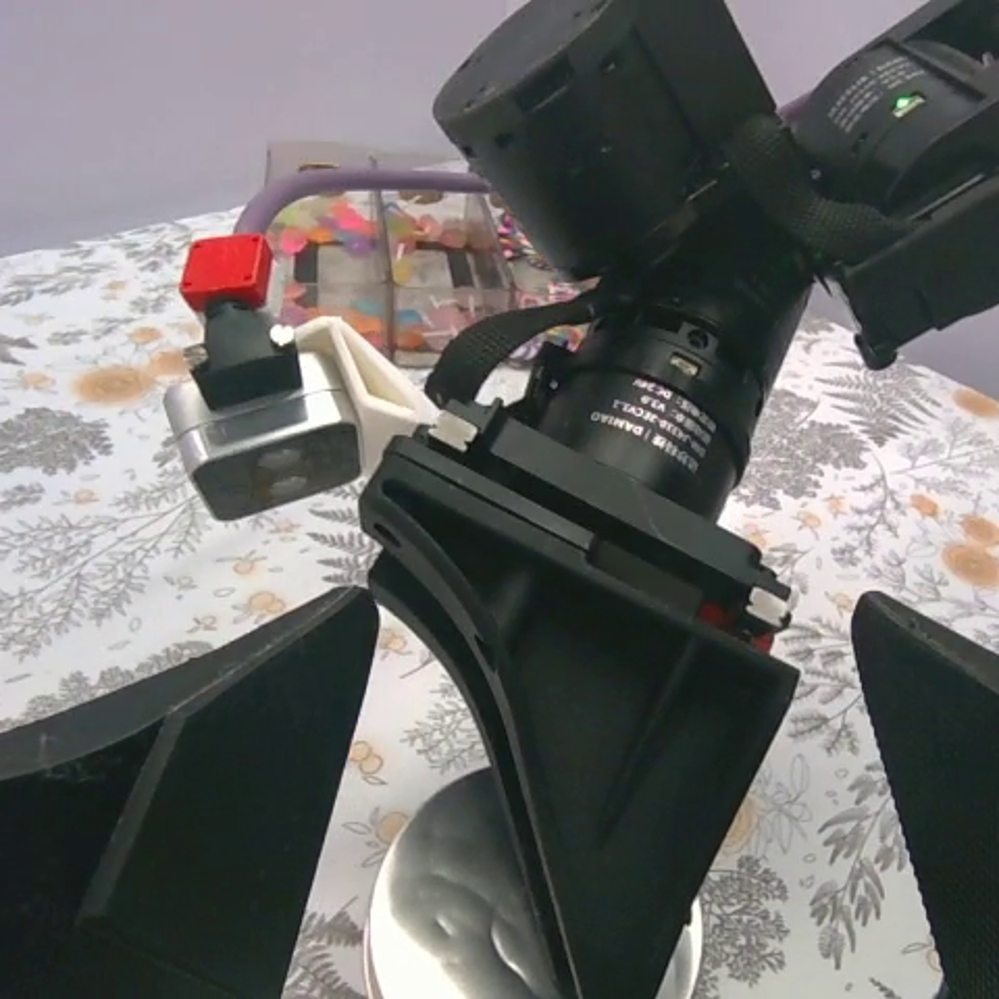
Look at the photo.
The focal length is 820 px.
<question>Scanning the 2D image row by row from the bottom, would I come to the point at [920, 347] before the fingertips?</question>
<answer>no</answer>
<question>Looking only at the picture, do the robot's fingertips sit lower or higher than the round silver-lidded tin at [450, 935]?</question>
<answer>higher</answer>
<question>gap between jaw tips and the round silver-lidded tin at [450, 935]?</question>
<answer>106 millimeters</answer>
